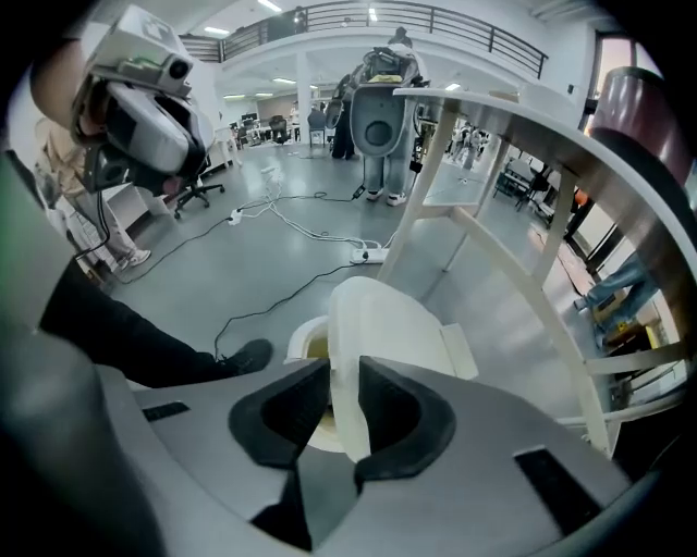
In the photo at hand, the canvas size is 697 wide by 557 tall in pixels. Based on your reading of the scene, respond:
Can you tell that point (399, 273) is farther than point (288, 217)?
No

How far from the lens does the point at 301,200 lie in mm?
1395

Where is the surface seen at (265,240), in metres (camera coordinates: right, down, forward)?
(-0.548, -0.239, 1.035)

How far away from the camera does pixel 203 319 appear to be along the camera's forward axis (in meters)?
0.670

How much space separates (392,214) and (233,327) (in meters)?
1.328

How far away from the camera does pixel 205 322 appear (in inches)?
26.00

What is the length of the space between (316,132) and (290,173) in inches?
96.91

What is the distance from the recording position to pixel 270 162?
235.5 centimetres

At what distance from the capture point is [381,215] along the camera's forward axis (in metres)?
1.268

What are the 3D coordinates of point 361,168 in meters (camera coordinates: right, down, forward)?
(0.207, -1.553, 2.114)

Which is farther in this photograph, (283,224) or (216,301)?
(283,224)

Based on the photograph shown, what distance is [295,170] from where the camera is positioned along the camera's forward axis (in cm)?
201.5

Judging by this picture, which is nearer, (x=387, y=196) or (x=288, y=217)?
(x=288, y=217)

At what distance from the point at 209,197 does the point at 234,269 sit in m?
1.519

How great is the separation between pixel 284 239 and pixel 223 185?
177.4 centimetres

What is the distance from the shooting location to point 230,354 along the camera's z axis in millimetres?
588

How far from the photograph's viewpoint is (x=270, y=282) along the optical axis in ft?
2.717

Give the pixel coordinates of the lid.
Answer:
(383, 326)
